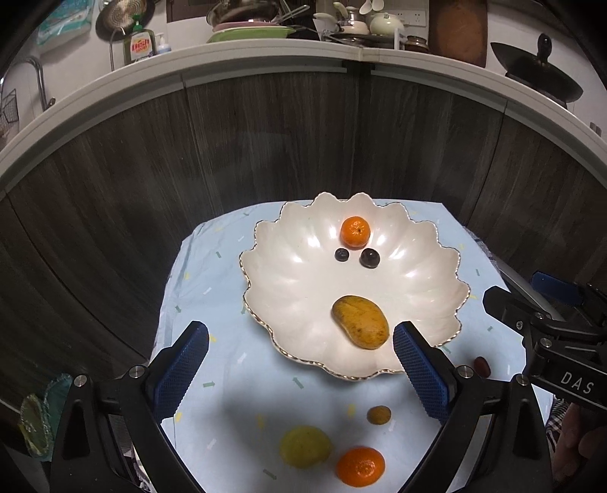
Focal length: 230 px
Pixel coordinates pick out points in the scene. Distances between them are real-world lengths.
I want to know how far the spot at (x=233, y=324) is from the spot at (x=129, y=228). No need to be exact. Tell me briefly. About 30 cm, straight-line.
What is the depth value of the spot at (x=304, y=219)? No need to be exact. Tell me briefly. Depth: 35 cm.
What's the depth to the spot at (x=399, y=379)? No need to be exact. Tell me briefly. Estimated at 23 cm.
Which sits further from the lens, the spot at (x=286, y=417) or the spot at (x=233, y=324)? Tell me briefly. The farther one is the spot at (x=233, y=324).
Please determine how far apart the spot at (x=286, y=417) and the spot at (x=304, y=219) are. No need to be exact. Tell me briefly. Approximately 27 cm.
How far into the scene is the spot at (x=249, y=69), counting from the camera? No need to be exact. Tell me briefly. Estimated at 33 cm.
